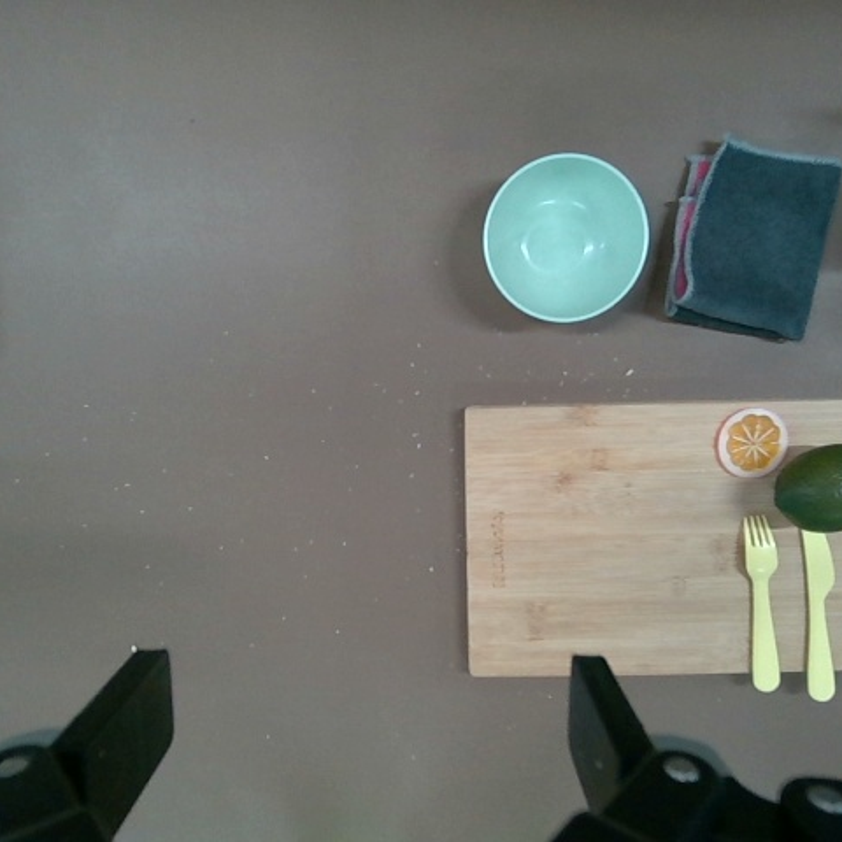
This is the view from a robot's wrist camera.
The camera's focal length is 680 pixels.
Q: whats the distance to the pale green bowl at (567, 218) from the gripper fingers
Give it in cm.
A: 43.7 centimetres
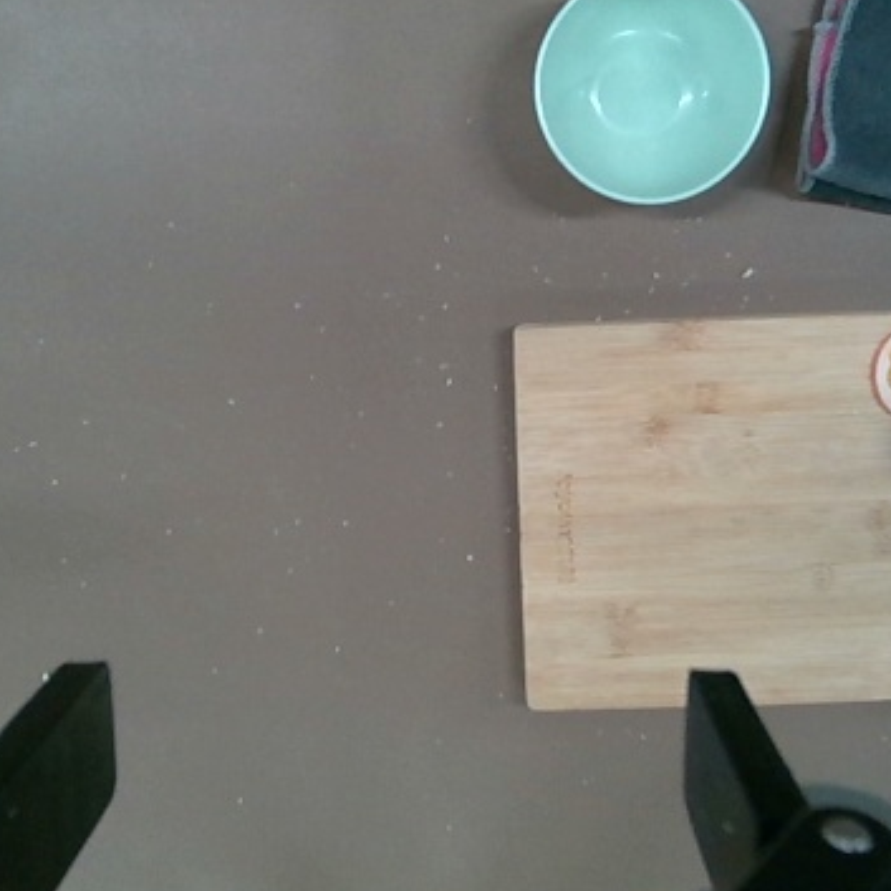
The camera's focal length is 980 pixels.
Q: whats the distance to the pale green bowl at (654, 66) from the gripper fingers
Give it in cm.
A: 43.4 centimetres
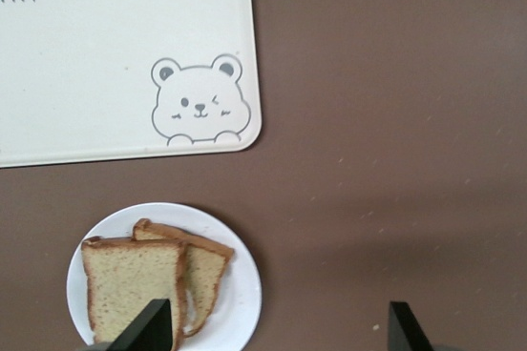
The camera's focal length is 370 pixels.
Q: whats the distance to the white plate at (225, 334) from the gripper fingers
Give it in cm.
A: 33.2 centimetres
